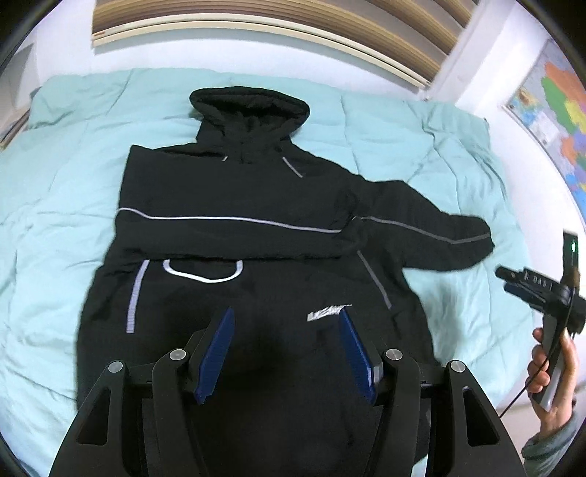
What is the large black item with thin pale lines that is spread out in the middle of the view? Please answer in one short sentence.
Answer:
It is a black jacket.
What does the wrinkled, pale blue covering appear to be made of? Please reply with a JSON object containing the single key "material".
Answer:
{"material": "fabric"}
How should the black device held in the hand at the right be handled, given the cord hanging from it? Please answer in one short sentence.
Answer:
It should be gripped firmly while its cord is kept from snagging.
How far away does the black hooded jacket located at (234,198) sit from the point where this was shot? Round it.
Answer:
Somewhere near 35cm.
